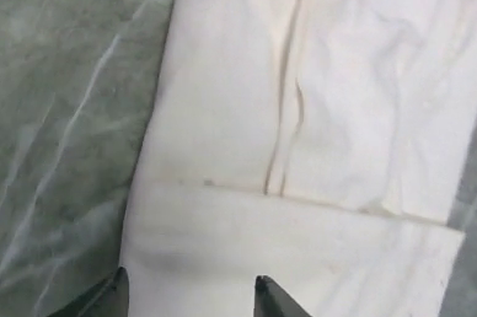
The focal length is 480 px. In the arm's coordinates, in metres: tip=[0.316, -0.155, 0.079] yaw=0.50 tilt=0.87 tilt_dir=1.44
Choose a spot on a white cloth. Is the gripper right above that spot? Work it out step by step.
White cloth: at (330, 53)
Where the gripper would land: (102, 240)
Offset right in the picture ≈ 0.115 m
Offset up in the picture ≈ 0.084 m
Picture right, in the arm's axes = (cos(yaw), sin(yaw)) = (cos(0.50), sin(0.50)) = (0.878, 0.479)
Picture up, in the arm's axes = (-sin(yaw), cos(yaw)) = (-0.479, 0.878)
Move = offset right × picture right + offset up × picture up = 0.115 × (0.878, 0.479) + 0.084 × (-0.479, 0.878) = (0.061, 0.129) m
New position = tip + move = (0.316, -0.155) + (0.061, 0.129) = (0.377, -0.026) m
Length of the move = √(0.061² + 0.129²) = 0.143 m
Lined up (within 0.02 m)? 0.143 ≥ 0.02, so no
